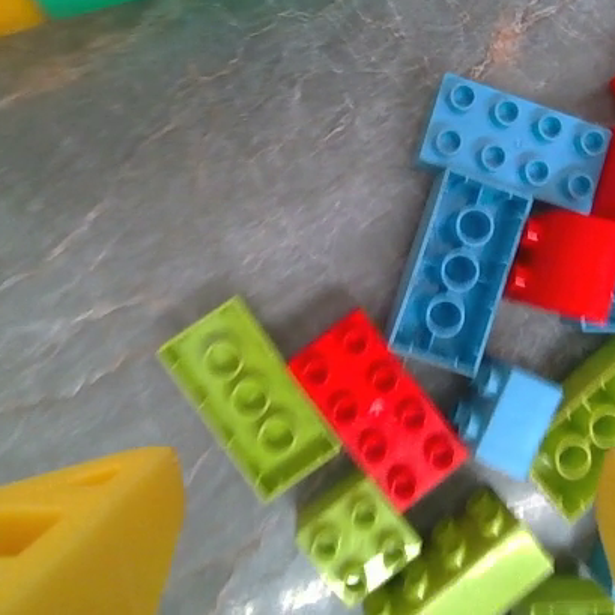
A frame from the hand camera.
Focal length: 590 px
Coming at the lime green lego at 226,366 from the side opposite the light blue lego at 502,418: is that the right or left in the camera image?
left
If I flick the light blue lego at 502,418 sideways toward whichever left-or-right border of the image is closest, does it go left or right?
right
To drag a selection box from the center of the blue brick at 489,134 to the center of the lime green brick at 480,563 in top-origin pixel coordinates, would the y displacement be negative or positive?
positive
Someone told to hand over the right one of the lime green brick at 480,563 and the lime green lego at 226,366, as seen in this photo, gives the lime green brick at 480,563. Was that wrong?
no
